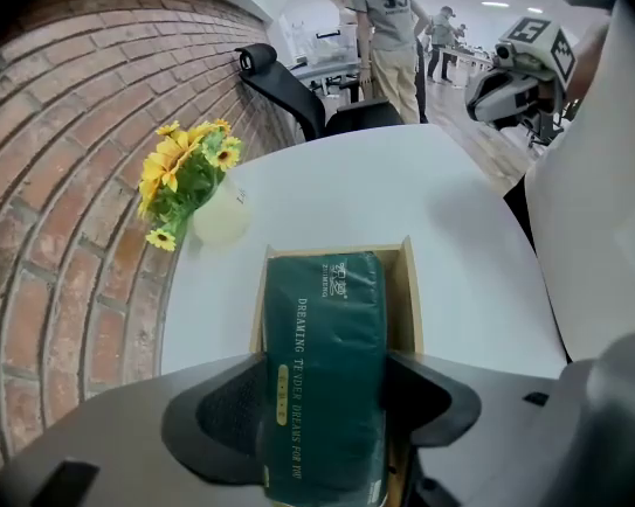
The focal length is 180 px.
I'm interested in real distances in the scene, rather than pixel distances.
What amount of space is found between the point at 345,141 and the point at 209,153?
27.3cm

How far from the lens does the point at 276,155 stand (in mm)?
382

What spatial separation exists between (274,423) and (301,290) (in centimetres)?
7.4

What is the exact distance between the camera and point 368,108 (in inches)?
25.84

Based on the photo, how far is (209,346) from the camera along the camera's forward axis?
206 mm

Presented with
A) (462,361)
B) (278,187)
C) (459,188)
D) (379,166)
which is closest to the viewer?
(462,361)

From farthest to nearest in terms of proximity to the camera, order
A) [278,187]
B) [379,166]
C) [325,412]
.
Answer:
[278,187]
[379,166]
[325,412]

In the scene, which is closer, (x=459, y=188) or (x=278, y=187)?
(x=459, y=188)

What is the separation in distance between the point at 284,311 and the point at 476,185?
1.143ft

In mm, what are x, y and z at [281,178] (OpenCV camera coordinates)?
(-71, -148, 331)

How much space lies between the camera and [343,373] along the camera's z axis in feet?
0.24

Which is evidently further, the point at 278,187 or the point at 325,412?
the point at 278,187

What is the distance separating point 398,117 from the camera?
2.775 feet

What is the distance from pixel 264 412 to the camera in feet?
0.23

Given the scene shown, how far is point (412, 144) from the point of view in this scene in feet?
0.99

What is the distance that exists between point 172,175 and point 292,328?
0.699ft

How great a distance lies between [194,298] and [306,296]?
0.25m

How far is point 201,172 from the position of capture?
19.8 centimetres

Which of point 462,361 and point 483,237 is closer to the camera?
point 462,361

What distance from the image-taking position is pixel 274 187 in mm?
322

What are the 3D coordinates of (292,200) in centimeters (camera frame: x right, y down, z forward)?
(-4.2, -9.0, 29.2)

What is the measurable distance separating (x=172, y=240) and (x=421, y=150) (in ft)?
1.41

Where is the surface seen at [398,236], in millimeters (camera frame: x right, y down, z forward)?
(104, -23, 216)
